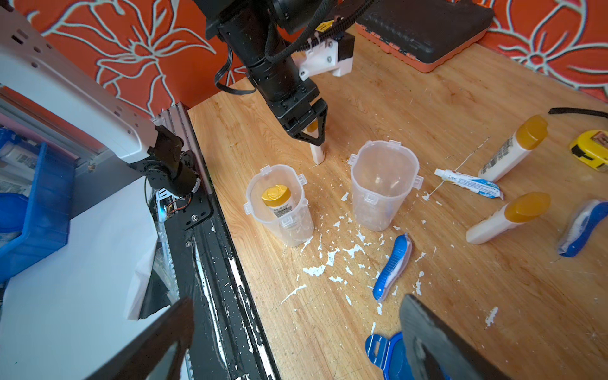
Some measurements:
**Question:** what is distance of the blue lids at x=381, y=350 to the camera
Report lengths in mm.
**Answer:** 291mm

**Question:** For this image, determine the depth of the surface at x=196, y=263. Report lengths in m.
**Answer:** 0.41m

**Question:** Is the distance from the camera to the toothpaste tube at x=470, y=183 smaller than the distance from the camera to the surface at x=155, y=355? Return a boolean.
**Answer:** false

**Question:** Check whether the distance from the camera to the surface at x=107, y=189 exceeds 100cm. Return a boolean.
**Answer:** false

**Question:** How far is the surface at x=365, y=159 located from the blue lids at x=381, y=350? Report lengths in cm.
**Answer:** 24cm

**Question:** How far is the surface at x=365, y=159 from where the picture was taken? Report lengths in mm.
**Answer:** 298mm

